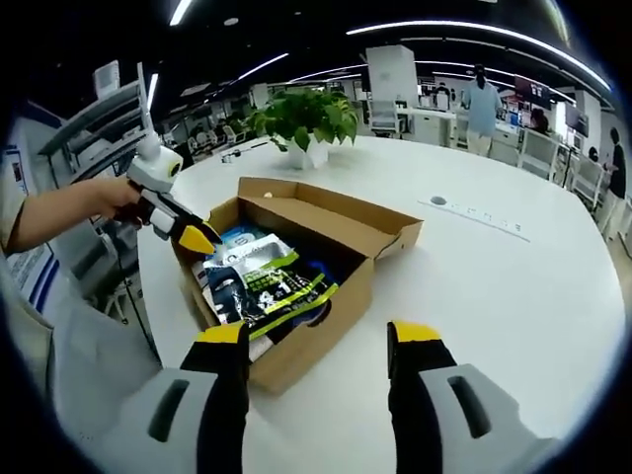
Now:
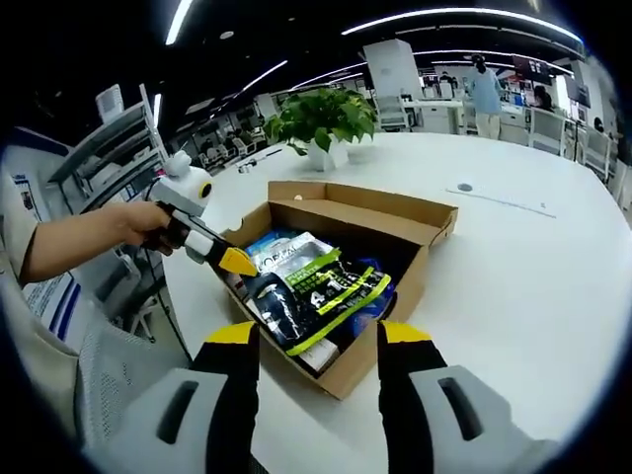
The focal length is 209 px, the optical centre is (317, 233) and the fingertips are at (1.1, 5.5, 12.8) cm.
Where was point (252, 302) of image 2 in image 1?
[209, 293]
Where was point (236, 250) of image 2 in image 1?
[194, 228]
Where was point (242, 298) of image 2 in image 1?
[202, 288]
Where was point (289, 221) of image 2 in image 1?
[256, 218]
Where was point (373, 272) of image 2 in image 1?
[323, 279]
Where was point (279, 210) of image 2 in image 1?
[247, 207]
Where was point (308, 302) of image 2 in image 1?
[257, 300]
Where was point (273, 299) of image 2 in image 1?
[227, 293]
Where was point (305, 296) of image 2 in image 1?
[256, 294]
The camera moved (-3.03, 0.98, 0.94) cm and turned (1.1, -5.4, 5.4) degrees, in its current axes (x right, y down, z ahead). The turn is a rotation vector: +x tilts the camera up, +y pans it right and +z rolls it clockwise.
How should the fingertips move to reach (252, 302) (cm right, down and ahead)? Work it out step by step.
In image 1: (209, 293)
Lens distortion: too large to triangulate
Depth by eye ≈ 21.9 cm
Right of the camera ≈ -7.3 cm
Down from the camera ≈ 7.8 cm
From the fingertips = (right, down, depth) - fingertips = (-7.3, 7.8, 21.9) - (1.1, 5.5, 12.8) = (-8.4, 2.3, 9.1) cm
If I closed now, would that point be between the fingertips? no
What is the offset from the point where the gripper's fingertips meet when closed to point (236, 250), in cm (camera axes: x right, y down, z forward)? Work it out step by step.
In image 1: (194, 228)
Lens distortion: too large to triangulate
Depth by eye ≈ 25.0 cm
Right of the camera ≈ -10.2 cm
Down from the camera ≈ 2.1 cm
From the fingertips = (right, down, depth) - fingertips = (-10.2, 2.1, 25.0) - (1.1, 5.5, 12.8) = (-11.3, -3.4, 12.2) cm
If I closed now, would that point be between the fingertips? no
